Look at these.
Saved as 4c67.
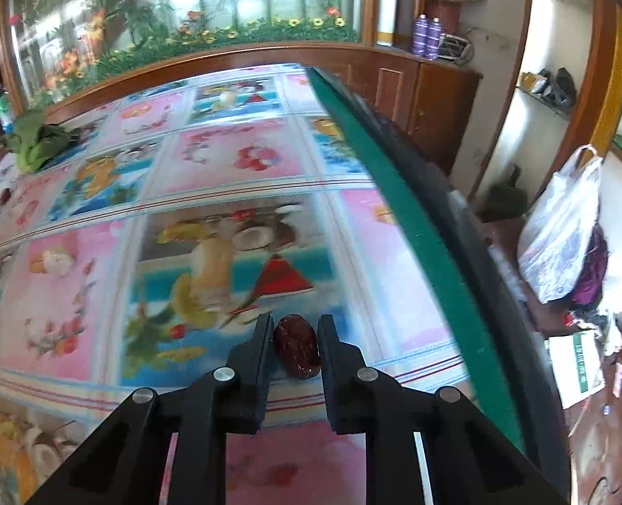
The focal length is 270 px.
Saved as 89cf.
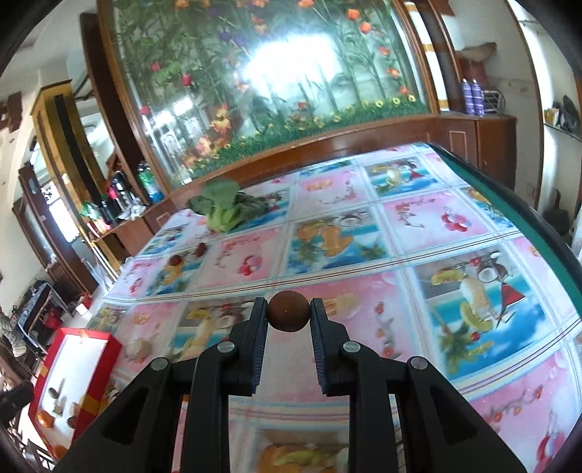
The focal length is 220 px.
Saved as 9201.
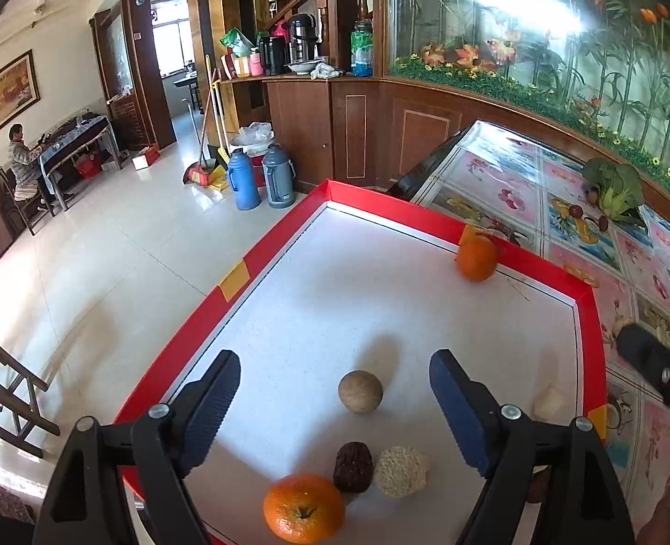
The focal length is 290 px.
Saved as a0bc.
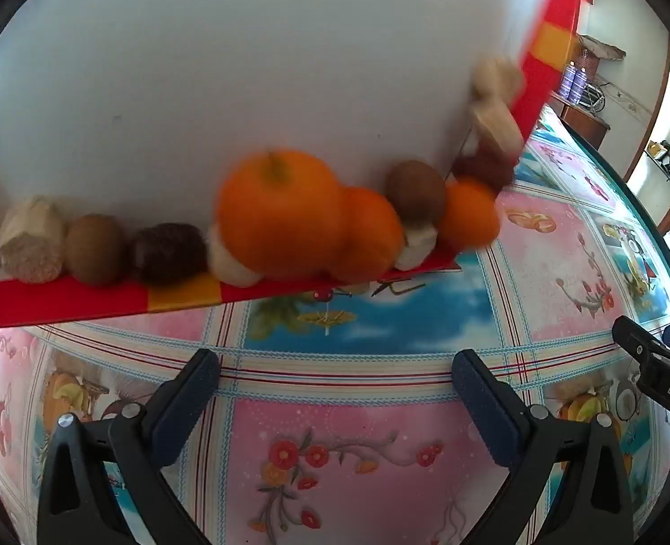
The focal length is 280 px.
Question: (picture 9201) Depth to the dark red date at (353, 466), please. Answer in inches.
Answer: 4 inches.

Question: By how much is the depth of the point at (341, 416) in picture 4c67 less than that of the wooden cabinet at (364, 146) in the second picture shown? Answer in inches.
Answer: 40 inches.

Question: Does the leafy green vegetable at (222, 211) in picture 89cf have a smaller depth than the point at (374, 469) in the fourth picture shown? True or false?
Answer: False.

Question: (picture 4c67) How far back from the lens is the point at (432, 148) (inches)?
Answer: 50 inches.

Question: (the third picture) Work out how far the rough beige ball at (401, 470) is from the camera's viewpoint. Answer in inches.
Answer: 4 inches.

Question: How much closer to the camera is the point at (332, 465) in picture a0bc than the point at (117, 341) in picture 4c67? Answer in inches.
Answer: 1 inch.

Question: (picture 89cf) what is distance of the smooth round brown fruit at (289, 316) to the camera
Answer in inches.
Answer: 4 inches.

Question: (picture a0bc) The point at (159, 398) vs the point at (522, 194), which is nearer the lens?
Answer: The point at (159, 398).

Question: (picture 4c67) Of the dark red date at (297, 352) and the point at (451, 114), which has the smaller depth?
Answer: The dark red date at (297, 352).

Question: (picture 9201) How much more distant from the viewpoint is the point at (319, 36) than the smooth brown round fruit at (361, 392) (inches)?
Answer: 43 inches.

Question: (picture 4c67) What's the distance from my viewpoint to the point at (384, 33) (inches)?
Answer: 39 inches.

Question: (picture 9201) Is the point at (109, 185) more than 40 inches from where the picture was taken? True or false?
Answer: True.

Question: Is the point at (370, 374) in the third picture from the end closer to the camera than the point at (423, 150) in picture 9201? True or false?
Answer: True.

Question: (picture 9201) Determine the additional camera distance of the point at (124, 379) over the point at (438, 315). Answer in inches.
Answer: 28 inches.

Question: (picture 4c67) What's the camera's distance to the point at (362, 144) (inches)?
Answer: 10 inches.

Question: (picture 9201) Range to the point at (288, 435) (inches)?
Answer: 5 inches.

